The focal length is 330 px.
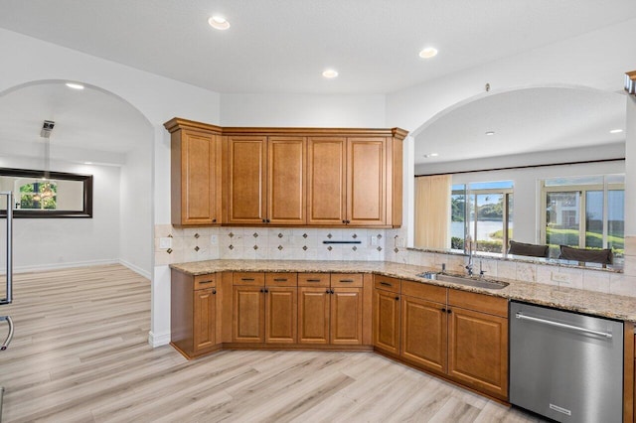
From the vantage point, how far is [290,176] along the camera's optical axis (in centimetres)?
356

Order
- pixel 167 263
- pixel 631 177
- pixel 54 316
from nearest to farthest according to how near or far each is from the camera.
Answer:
pixel 631 177 → pixel 167 263 → pixel 54 316

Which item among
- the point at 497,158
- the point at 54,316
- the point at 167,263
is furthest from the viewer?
the point at 497,158

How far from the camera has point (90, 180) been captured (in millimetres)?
7703

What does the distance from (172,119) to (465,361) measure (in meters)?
3.45

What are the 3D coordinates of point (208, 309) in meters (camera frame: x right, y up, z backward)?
(-1.06, -0.94, -3.16)

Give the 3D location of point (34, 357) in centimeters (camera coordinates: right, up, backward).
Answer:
(-270, -139, -311)

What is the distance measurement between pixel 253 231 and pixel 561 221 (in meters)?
6.22

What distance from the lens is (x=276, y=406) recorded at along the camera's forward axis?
7.83ft

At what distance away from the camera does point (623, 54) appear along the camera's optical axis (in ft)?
7.63

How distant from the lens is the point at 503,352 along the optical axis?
2.38 metres

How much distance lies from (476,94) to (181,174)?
2956 millimetres

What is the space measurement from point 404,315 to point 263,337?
1400 mm

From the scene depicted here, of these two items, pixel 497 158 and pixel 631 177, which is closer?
pixel 631 177

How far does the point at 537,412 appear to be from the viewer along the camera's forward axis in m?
2.23

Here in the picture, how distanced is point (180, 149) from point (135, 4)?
4.32 feet

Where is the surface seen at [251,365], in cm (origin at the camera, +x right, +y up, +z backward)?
(-60, -141, -299)

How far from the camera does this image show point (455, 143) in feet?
20.0

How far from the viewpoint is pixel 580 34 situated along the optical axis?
8.17ft

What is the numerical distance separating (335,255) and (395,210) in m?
0.87

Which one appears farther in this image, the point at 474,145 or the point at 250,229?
the point at 474,145

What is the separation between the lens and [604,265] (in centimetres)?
248

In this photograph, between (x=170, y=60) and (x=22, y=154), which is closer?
(x=170, y=60)
